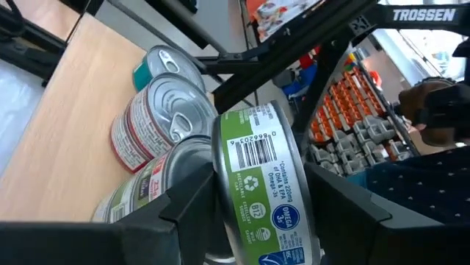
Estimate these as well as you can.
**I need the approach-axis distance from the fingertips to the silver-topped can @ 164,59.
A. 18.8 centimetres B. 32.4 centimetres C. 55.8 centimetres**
A

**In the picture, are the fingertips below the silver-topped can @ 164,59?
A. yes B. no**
A

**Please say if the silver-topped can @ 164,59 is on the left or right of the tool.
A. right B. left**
B

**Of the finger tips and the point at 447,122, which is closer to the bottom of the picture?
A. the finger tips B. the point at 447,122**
A

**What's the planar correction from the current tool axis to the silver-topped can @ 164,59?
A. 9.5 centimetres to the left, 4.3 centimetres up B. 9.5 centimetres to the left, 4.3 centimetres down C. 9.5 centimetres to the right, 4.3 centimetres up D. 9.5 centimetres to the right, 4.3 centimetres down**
A

